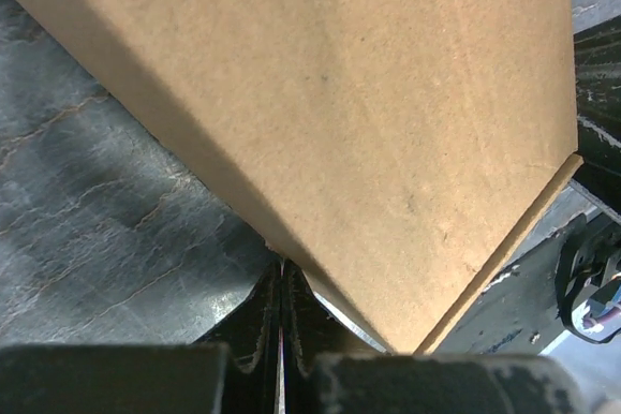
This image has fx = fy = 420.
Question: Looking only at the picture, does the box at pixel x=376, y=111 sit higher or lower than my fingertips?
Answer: higher

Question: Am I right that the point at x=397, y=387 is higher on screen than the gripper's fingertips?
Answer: no

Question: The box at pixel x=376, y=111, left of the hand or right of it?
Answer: right

